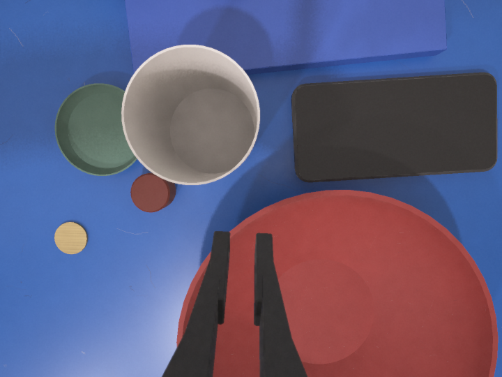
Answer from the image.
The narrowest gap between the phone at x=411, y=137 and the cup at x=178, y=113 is 0.03 m.
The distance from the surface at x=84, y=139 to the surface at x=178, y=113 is 0.07 m.
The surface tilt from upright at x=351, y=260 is 59 degrees.
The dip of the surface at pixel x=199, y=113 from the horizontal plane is 0 degrees.
